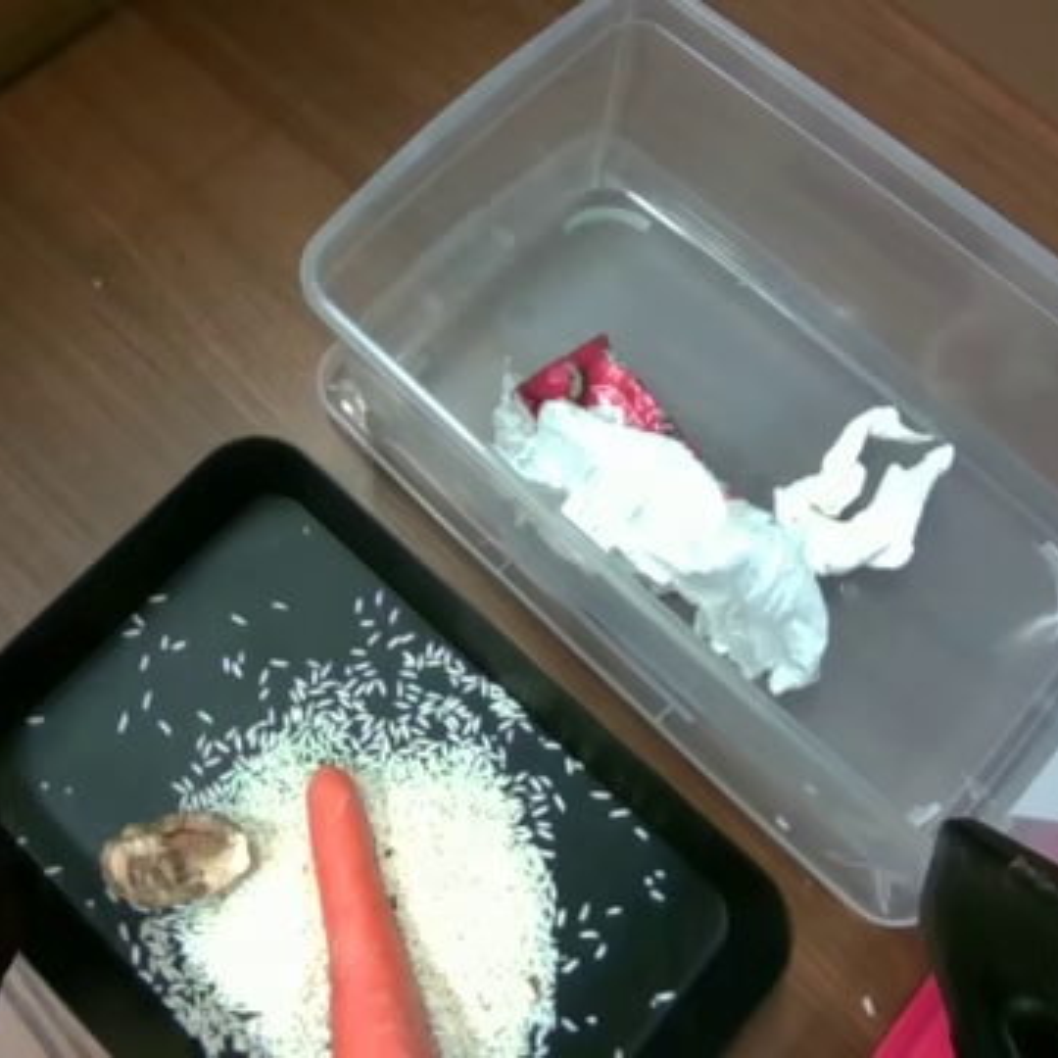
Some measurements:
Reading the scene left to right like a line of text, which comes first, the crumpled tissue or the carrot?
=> the carrot
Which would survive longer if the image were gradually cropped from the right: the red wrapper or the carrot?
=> the carrot
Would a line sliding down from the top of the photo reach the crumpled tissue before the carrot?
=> yes
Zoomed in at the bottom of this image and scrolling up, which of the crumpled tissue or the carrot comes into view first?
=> the carrot
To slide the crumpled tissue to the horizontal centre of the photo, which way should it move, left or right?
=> left
